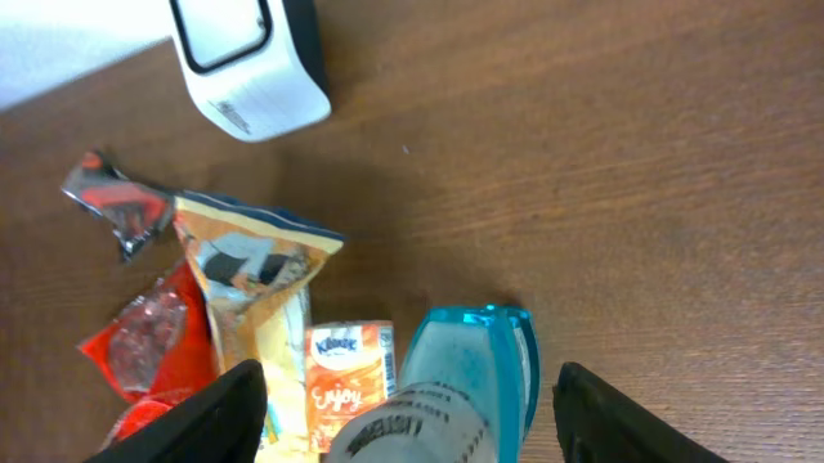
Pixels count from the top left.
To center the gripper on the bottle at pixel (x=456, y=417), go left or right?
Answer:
right
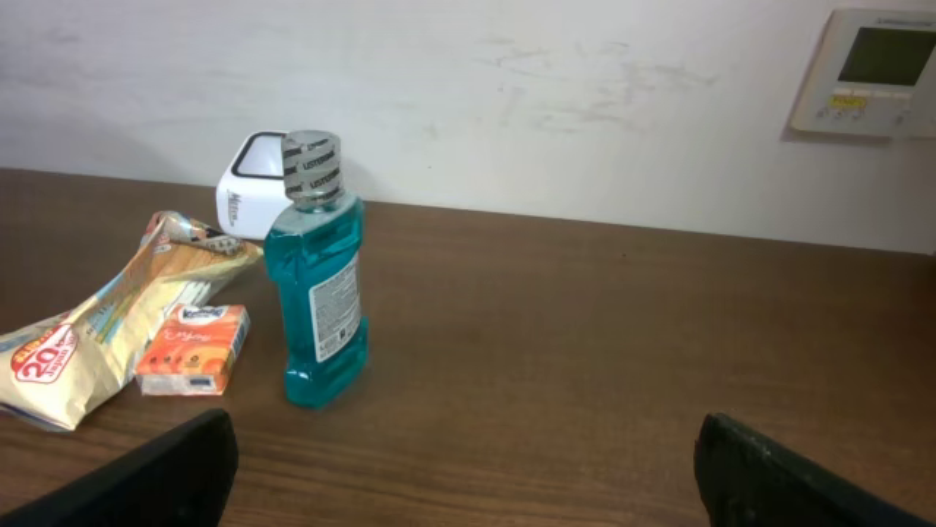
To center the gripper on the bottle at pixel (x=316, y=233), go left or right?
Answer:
left
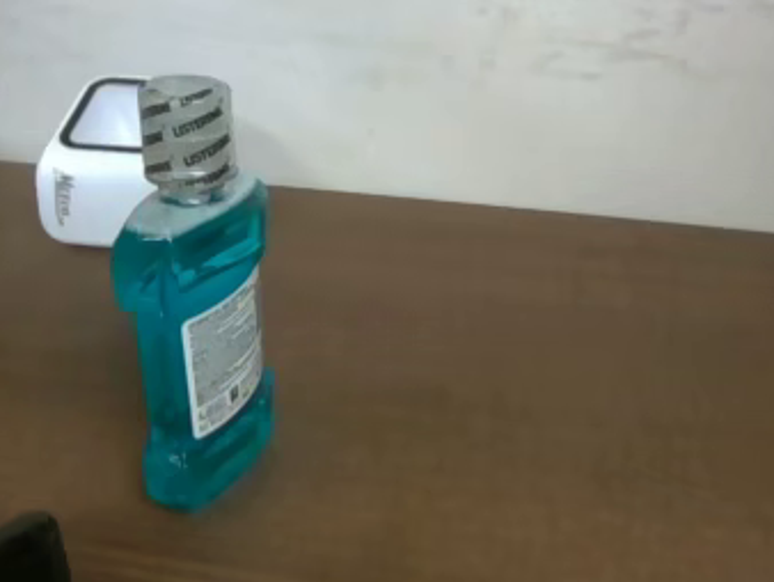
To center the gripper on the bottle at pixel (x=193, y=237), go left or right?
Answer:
left
